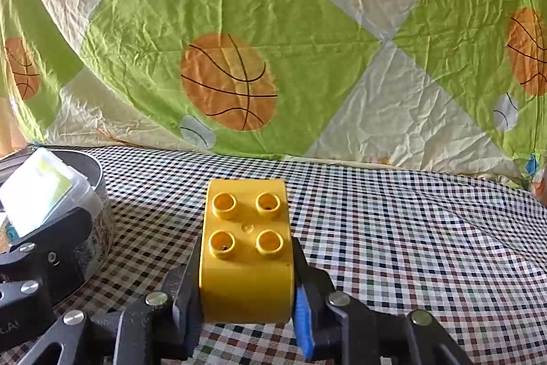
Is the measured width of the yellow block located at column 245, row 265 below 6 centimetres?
Yes.
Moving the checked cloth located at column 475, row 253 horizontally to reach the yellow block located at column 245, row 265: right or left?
Left.
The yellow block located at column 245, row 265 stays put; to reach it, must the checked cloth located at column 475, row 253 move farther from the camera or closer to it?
Closer.
